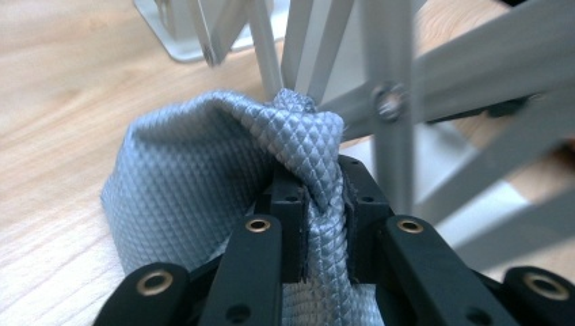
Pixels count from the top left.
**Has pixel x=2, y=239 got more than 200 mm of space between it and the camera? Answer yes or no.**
No.

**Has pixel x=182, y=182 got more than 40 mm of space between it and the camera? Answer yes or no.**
Yes.

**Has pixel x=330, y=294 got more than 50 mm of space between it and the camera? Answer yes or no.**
Yes.

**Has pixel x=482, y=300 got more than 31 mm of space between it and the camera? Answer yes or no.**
Yes.

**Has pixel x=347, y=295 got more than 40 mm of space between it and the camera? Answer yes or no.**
Yes.

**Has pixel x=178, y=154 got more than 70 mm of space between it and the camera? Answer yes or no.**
Yes.

